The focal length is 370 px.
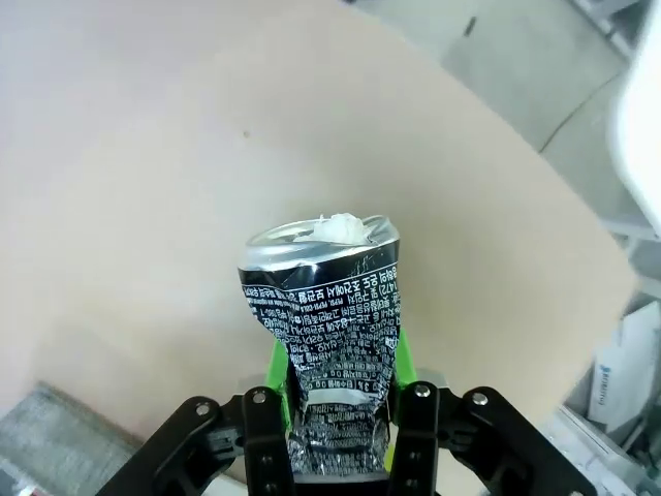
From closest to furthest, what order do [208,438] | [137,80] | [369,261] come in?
1. [208,438]
2. [369,261]
3. [137,80]

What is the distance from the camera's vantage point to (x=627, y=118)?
0.708 ft

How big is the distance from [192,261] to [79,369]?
12.7 cm

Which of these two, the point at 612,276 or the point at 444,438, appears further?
the point at 612,276

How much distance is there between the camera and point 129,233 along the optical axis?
0.20 metres

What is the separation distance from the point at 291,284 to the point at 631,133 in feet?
0.97

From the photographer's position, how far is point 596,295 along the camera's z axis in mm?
225

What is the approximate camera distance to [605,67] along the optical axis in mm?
1072

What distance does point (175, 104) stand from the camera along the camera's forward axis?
18.9cm

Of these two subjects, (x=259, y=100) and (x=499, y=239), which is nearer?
(x=259, y=100)

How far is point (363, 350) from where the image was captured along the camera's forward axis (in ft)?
0.38

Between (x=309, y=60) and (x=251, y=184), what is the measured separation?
0.251 ft

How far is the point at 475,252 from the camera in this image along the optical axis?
0.21 metres

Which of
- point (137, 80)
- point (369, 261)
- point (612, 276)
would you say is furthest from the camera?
point (612, 276)

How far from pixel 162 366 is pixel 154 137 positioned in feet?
0.47

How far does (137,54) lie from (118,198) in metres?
0.09

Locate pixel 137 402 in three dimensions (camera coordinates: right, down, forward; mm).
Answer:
(-135, 103, 223)

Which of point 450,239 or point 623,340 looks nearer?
point 450,239

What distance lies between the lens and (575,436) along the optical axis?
38.98 inches

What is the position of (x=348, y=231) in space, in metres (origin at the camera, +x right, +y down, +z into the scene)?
(0.005, -0.007, 0.114)

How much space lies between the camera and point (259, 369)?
22.2 cm

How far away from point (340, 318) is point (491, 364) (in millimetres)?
167

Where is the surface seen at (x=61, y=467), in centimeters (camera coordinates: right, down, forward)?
(-17.4, 13.7, 16.7)
